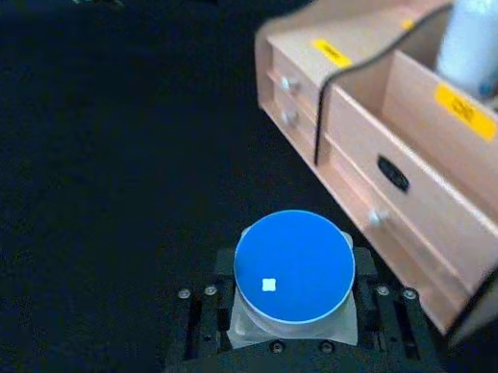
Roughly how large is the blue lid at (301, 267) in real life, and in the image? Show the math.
Real span ≈ 4.5 cm
Endpoints: (235, 267), (354, 267)
Apparent span = 354 - 235 = 119 px
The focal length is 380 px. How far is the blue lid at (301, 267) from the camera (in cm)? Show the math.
Depth = focal length · real span / apparent span = 380 · 4.5 / 119 = 14.4 cm
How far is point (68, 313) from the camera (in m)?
0.244
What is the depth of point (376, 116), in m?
0.328
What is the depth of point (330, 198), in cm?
31.7
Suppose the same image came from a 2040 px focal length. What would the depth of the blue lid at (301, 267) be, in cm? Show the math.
Depth = focal length · real span / apparent span = 2040 · 4.5 / 119 = 77.1 cm
